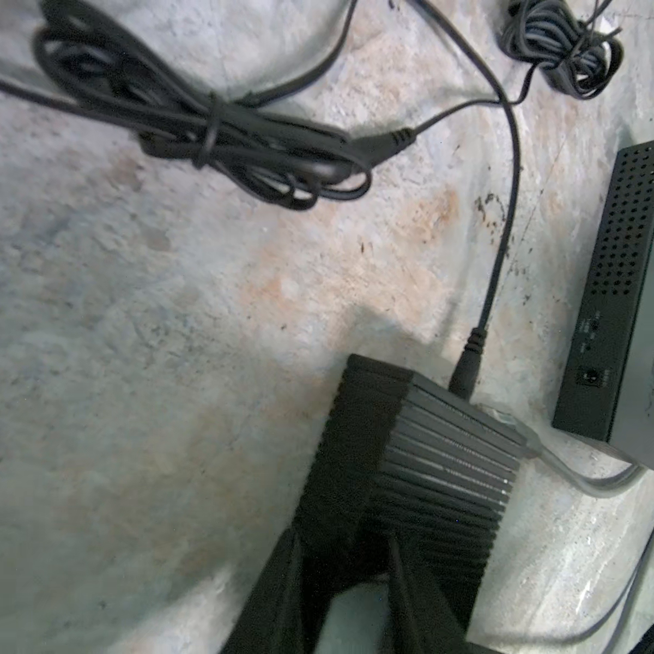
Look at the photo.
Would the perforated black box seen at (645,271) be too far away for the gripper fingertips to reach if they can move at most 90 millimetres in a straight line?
yep
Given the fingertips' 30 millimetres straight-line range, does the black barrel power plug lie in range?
nope
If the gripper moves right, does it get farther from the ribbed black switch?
nope
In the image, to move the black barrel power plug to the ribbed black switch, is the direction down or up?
down
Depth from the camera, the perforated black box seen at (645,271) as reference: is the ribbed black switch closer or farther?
closer
